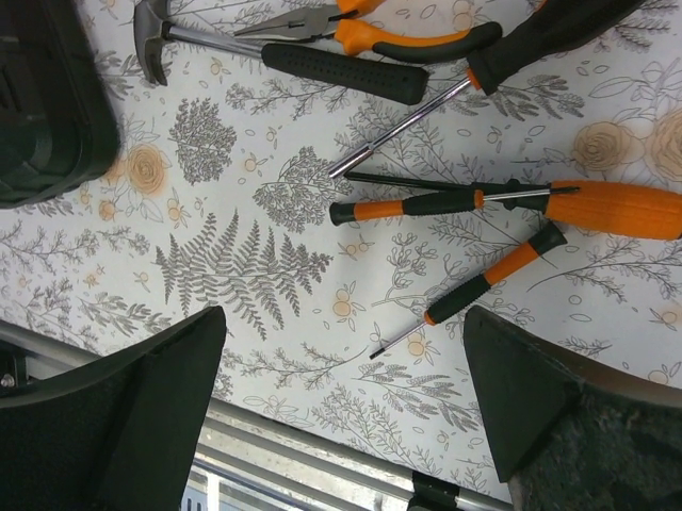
The Euclidean distance from the gripper fingertips to the hammer at (396, 82) is 154mm.
Relative to the gripper, the shiny metal shaft at (366, 151) is on the right.
The Euclidean distance from the gripper fingertips to the black tool case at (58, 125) is 262mm.
In the pointing direction, the distance still to close between the jaws and the shiny metal shaft at (366, 151) is 136mm.
